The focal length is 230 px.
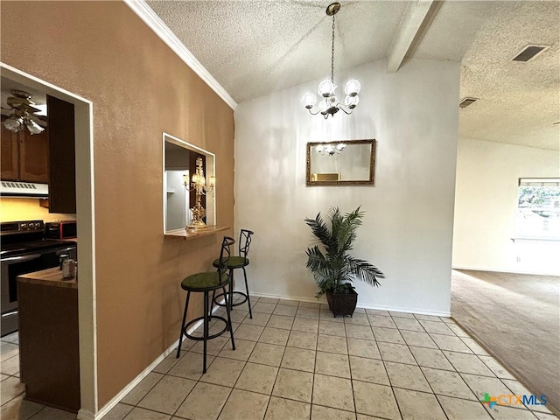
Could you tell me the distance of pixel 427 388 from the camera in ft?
5.80

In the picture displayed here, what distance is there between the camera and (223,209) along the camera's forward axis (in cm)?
330

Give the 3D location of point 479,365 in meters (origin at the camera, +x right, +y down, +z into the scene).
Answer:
(1.79, 1.39, 2.05)

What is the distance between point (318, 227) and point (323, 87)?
5.72ft

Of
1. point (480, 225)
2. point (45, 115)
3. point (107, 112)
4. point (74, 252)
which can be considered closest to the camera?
point (107, 112)

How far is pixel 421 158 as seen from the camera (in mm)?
3014

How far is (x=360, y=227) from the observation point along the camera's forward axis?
3199 millimetres

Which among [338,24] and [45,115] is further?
[45,115]

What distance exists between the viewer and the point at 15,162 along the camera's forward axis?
2.70m

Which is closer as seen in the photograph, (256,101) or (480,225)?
(256,101)

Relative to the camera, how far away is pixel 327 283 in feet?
9.87

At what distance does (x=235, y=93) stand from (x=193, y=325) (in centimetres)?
306

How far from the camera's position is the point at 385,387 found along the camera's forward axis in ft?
5.85

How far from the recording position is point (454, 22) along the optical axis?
227 centimetres

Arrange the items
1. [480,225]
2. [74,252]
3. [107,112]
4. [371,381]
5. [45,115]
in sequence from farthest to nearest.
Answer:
[480,225]
[45,115]
[74,252]
[371,381]
[107,112]

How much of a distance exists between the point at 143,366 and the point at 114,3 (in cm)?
265

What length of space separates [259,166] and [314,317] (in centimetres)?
225

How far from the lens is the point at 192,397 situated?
166 cm

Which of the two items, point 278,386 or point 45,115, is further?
point 45,115

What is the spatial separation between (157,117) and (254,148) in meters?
1.70

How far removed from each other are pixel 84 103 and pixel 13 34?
0.38 m

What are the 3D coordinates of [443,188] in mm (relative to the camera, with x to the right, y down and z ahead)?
(2120, -278, 2969)

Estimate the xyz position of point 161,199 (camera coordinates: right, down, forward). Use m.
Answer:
(-1.06, -0.10, 2.04)
